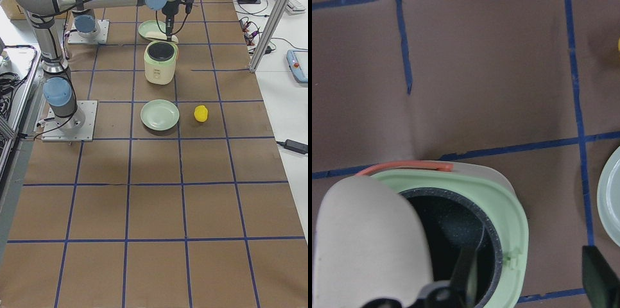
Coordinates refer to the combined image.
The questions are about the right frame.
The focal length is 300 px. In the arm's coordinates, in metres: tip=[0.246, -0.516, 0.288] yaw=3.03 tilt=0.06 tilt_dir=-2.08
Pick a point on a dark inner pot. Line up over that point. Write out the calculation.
Dark inner pot: at (450, 225)
Where the gripper would land: (516, 212)
Error right in the picture ≈ -0.074 m
Error up in the picture ≈ -0.031 m
Picture right, in the arm's axes = (cos(yaw), sin(yaw)) = (cos(3.03), sin(3.03)) = (-0.994, 0.111)
Picture up, in the arm's axes = (-sin(yaw), cos(yaw)) = (-0.111, -0.994)
Move = error right × picture right + error up × picture up = -0.074 × (-0.994, 0.111) + (-0.031) × (-0.111, -0.994) = (0.077, 0.023) m
Goal = tip + move = (0.246, -0.516) + (0.077, 0.023) = (0.323, -0.493) m
Distance to move = √(0.077² + 0.023²) = 0.080 m
Lined up to begin with (within 0.02 m)? 0.080 ≥ 0.02, so no
